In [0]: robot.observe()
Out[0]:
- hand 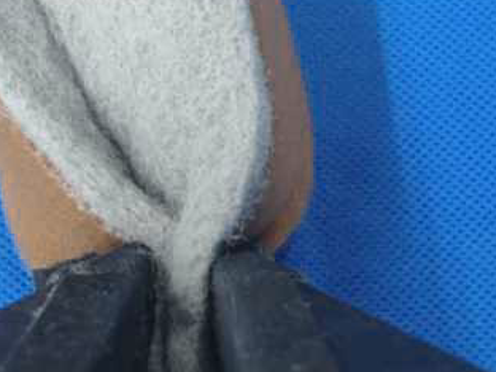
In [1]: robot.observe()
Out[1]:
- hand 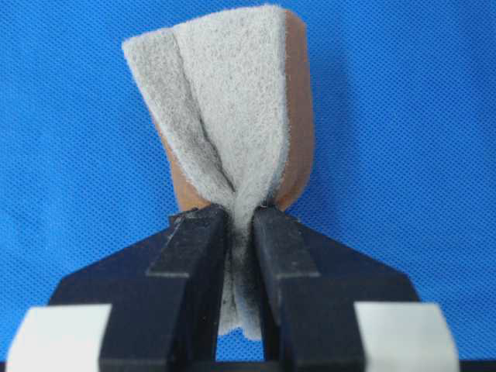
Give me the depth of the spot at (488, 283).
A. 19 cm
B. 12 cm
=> A
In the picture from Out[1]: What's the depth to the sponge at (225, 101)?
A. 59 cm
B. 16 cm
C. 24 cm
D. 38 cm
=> B
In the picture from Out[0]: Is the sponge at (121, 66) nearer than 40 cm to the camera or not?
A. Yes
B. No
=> A
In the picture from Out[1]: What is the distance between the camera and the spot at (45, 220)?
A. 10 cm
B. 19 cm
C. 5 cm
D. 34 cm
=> B
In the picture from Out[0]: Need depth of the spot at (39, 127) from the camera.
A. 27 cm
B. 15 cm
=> B
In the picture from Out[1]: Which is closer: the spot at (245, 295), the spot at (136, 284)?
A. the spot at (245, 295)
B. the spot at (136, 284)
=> B
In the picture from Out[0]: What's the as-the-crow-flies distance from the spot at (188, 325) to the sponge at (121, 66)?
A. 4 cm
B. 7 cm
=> A
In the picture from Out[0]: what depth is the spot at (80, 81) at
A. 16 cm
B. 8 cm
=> A
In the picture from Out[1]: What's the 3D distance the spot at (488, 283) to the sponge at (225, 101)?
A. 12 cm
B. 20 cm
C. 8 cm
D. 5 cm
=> A
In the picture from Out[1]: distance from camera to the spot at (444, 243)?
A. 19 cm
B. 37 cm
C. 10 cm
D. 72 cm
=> A
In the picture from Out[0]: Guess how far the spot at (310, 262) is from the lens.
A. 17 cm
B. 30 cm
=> A
